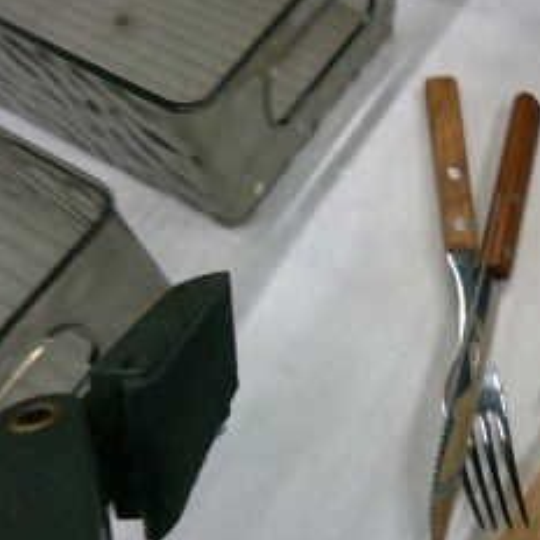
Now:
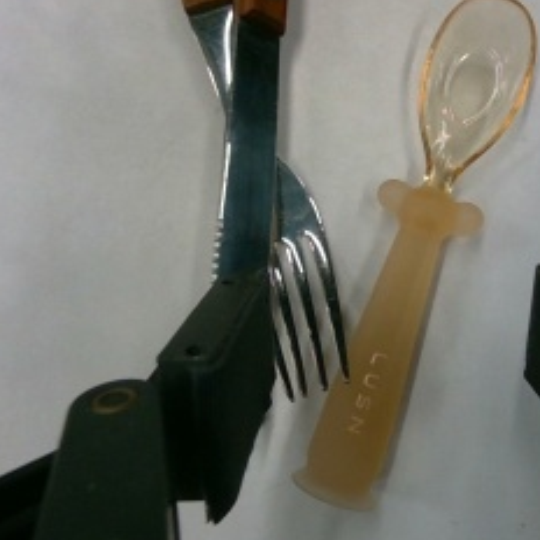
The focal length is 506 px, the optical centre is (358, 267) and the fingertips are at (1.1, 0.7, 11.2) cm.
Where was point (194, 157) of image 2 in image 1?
[426, 339]
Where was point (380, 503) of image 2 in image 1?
out of view
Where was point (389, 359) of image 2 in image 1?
out of view
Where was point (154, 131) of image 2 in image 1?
[403, 314]
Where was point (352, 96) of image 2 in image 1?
[538, 328]
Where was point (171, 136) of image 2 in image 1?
[413, 320]
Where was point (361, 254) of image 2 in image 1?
[529, 439]
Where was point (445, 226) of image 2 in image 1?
out of view
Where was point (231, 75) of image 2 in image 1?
[473, 295]
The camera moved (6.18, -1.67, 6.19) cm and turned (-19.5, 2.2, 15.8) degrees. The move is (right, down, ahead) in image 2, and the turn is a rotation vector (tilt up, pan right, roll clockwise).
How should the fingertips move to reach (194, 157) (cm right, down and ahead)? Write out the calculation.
Match in image 1: (426, 339)
Lens distortion: small
With the camera's turn undone = (426, 339) rotated by (19.5, -2.2, -15.8) degrees = (400, 148)
Shift in x = 400 - 194 = 206 px
Pixels from centre = 400 - 358 = 42 px
Depth = (focal length · move right - pixels from centre · move ahead) / shift = (506 · 6.18 - 42 · 6.19) / 206 = (3127.08 - 259.98) / 206 = 2867.1 / 206 = 13.9 cm
Right of the camera = (x - centre x) · depth / focal length = (194 - 358) · 13.9 / 506 = -4.5 cm
Down from the camera = (y - centre y) · depth / focal length = (157 - 267) · 13.9 / 506 = -3.0 cm
Offset = (right, down, depth) - fingertips = (-4.5, -3.0, 13.9) - (1.1, 0.7, 11.2) = (-5.6, -3.7, 2.7) cm
Would the fingertips close on that exact spot? no
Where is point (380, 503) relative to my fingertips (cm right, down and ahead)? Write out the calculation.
Match in image 1: out of view, so can't triangulate
Estimated depth ≈ 12.8 cm
Right of the camera = (x - centre x) · depth / focal length = (380 - 358) · 12.8 / 506 = 0.6 cm
Down from the camera = (y - centre y) · depth / focal length = (503 - 267) · 12.8 / 506 = 6.0 cm
Offset = (right, down, depth) - fingertips = (0.6, 6.0, 12.8) - (1.1, 0.7, 11.2) = (-0.5, 5.3, 1.6) cm
Would the fingertips close on that exact spot? no
